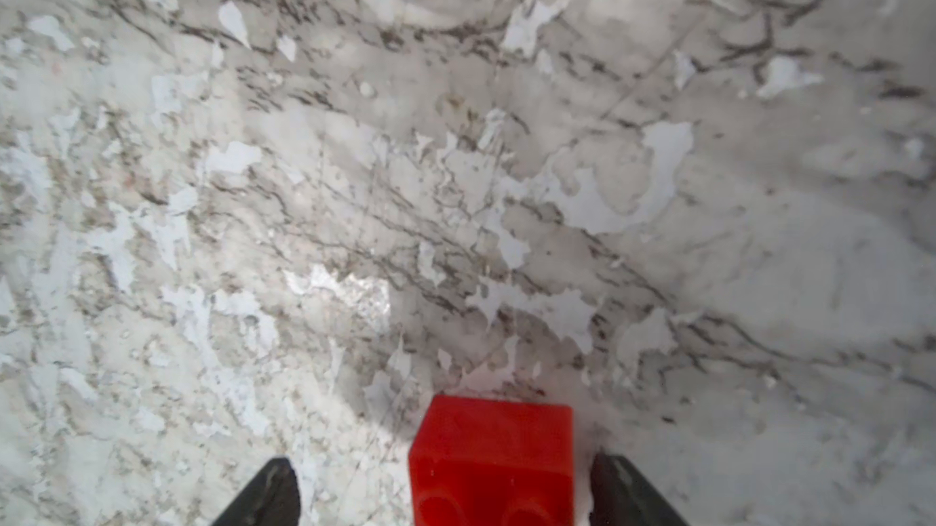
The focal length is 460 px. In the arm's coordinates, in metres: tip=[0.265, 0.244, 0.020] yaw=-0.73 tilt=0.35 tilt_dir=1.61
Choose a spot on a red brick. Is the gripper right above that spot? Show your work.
Red brick: pixel (492, 494)
Going straight down, the gripper lands at: (437, 488)
Offset right in the picture ≈ 0.012 m
Offset up in the picture ≈ 0.007 m
Picture right, in the arm's axes = (cos(yaw), sin(yaw)) = (cos(-0.73), sin(-0.73)) = (0.745, -0.667)
Picture up, in the arm's axes = (-sin(yaw), cos(yaw)) = (0.667, 0.745)
Move = offset right × picture right + offset up × picture up = 0.012 × (0.745, -0.667) + 0.007 × (0.667, 0.745) = (0.014, -0.003) m
Target = tip + move = (0.265, 0.244) + (0.014, -0.003) = (0.279, 0.241) m
Length of the move = √(0.014² + (-0.003)²) = 0.014 m
Lined up (within 0.02 m)? 0.014 < 0.02, so yes
